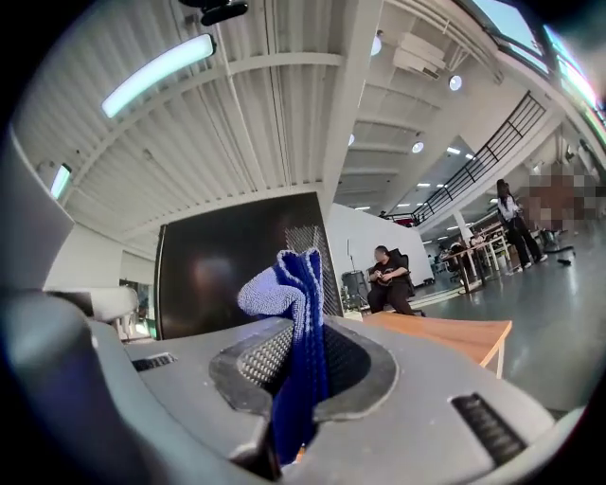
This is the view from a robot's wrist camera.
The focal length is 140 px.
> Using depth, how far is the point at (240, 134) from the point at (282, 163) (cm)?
about 77.8 cm
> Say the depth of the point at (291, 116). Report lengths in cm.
about 139.4 cm
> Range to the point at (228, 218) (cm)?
about 25.5 cm
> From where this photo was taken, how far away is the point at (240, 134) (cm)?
about 145.4 cm
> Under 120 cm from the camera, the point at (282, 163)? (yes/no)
no
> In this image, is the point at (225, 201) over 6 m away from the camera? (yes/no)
no
